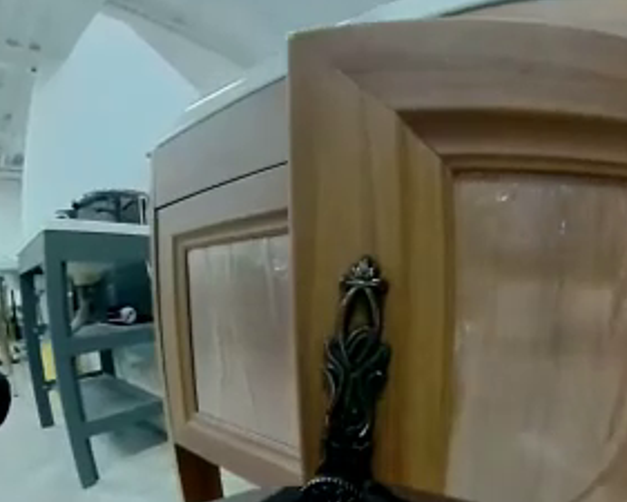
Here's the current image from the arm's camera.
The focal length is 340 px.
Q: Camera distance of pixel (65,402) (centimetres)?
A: 76.3 centimetres, roughly.
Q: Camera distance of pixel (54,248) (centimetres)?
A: 81.2 centimetres, roughly.
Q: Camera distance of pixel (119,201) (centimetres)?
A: 241.4 centimetres, roughly.
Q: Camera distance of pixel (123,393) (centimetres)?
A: 107.8 centimetres, roughly.
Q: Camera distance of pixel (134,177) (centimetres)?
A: 351.1 centimetres, roughly.
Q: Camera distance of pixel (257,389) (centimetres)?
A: 28.0 centimetres, roughly.
